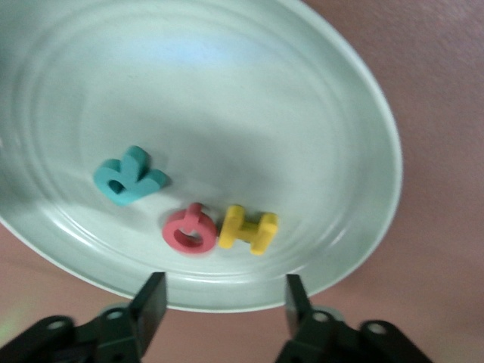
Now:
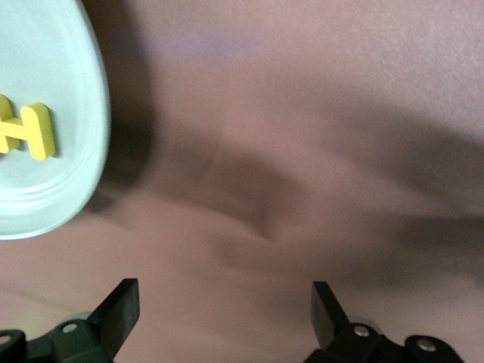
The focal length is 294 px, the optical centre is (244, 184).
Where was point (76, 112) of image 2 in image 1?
[306, 220]
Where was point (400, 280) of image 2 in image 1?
out of view
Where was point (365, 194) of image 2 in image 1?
out of view
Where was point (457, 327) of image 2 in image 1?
out of view
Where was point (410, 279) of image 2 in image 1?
out of view
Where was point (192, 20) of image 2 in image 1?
[454, 162]
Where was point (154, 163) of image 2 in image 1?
hidden
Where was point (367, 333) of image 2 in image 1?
on the gripper
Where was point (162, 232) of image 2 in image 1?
[335, 293]
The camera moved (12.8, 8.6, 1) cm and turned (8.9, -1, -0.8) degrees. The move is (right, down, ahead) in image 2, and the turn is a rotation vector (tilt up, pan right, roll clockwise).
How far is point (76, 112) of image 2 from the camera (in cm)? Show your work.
In image 1: (306, 220)
Lens distortion: small
Corrected for the turn = (306, 220) rotated by (-8.9, 1, 0.8) degrees = (313, 269)
Disparity in x = 313 - 76 = 237 px
Pixels from centre = 313 - 244 = 69 px
Depth = (focal length · move right - pixels from centre · move ahead) / disparity = (294 · 12.8 - 69 · 1) / 237 = (3763.2 - 69) / 237 = 3694.2 / 237 = 15.6 cm
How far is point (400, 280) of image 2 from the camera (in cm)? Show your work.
In image 1: out of view, so can't triangulate
Depth by eye ≈ 20.2 cm
